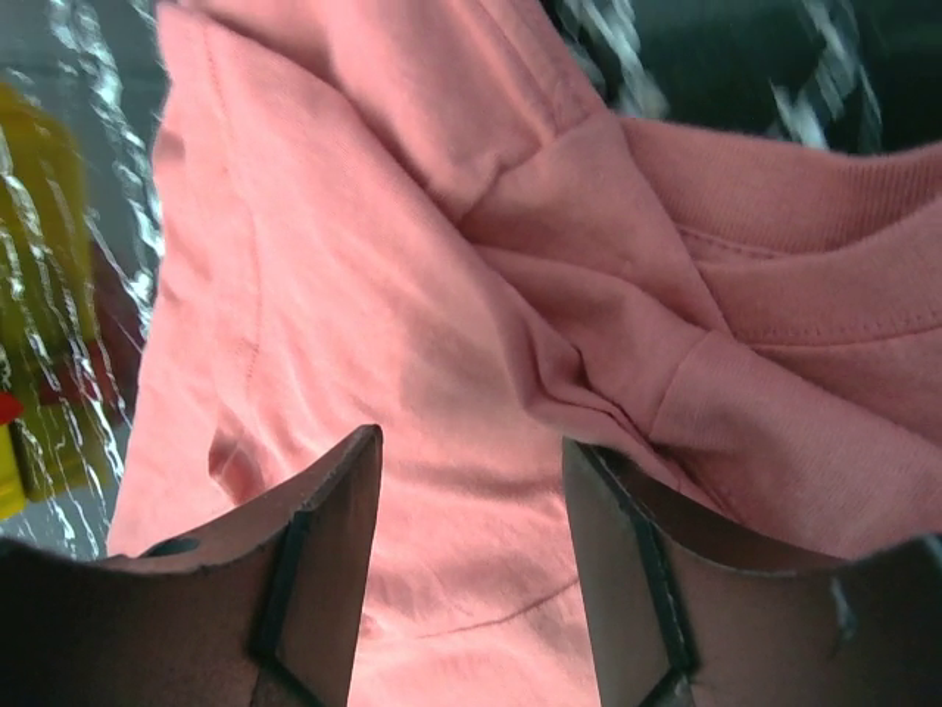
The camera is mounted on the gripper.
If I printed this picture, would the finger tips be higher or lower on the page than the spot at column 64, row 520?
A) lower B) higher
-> B
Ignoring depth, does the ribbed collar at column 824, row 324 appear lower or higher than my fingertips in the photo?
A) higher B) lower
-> A
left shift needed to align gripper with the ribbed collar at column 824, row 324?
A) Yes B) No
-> B
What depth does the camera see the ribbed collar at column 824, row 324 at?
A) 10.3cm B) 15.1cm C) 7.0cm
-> A
